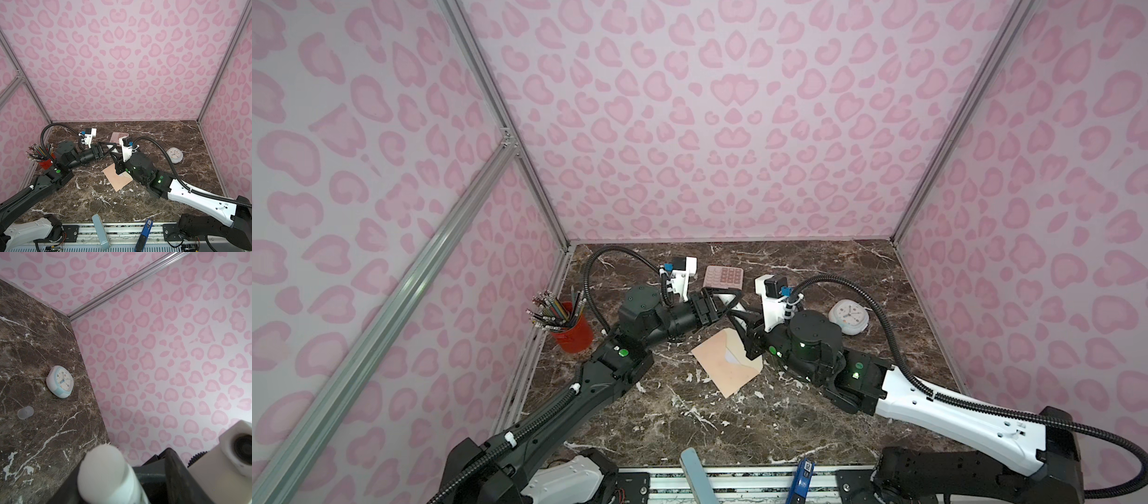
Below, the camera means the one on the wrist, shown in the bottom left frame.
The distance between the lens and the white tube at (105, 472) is 0.065 m.
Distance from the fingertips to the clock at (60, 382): 0.447 m.
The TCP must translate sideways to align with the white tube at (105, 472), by 0.010 m left.
